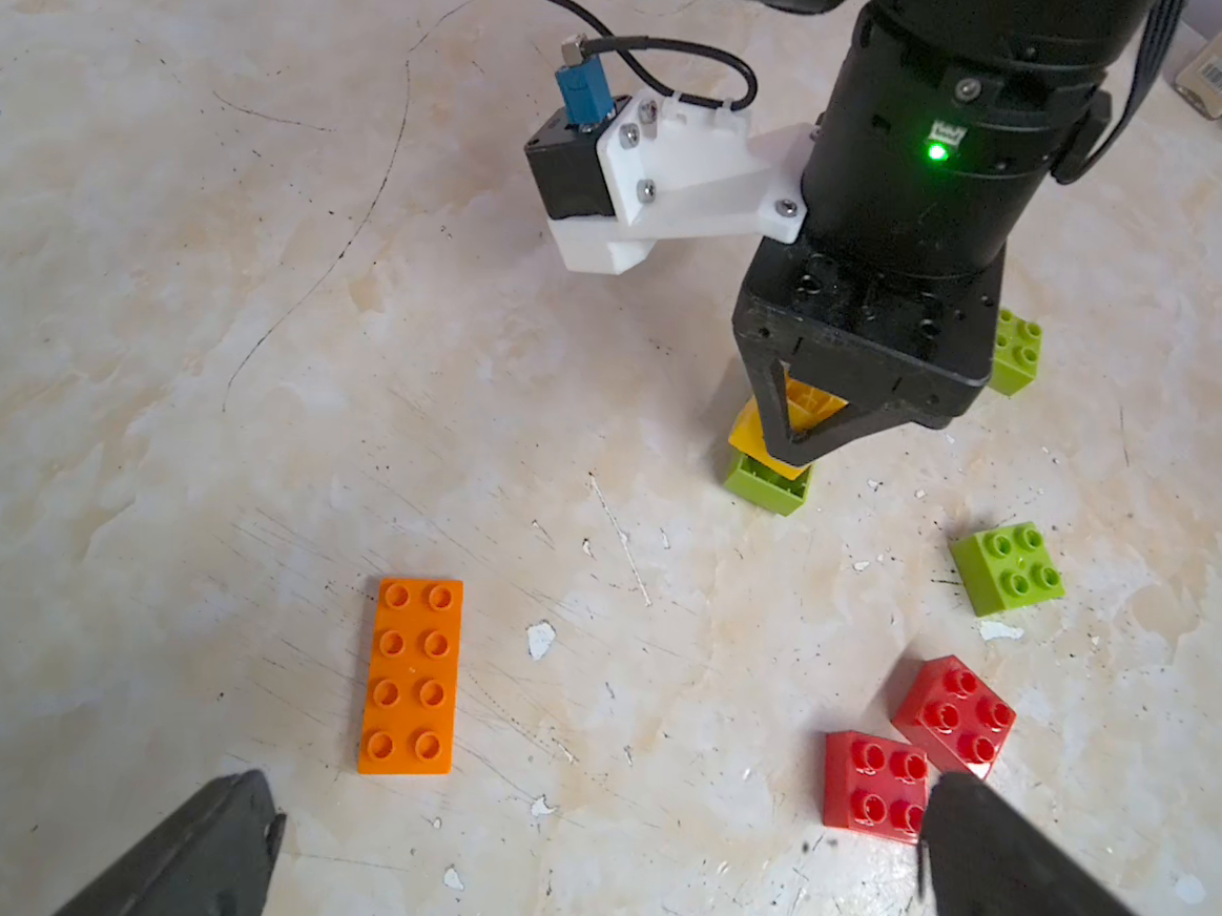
**Question:** Trimming the picture from its right side, which would disappear sooner: the orange brick at (419,612) or the lime-green brick at (1008,568)?
1: the lime-green brick 2: the orange brick
**Answer:** 1

**Question:** Sweeping across the picture rightward, which of the lime-green brick at (1008,568) or the orange brick at (419,612) gets touched first?
1: the orange brick 2: the lime-green brick
**Answer:** 1

